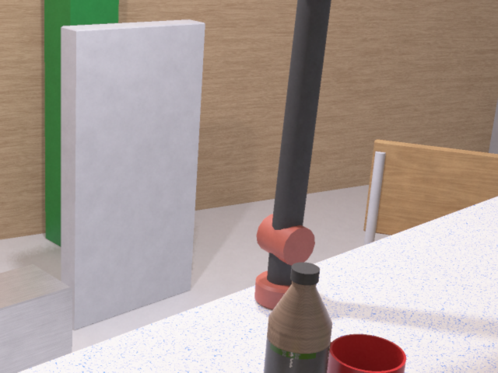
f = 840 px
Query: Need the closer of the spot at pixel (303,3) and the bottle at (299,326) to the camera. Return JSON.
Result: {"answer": "bottle at (299,326)"}
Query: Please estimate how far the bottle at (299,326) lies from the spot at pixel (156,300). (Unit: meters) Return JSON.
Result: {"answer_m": 2.33}
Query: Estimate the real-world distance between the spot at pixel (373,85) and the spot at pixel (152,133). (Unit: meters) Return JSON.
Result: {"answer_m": 1.91}
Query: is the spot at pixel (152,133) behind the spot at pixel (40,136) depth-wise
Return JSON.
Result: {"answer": false}
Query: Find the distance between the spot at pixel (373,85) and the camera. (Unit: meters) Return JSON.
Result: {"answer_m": 4.49}
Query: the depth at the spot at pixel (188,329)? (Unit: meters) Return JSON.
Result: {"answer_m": 1.15}
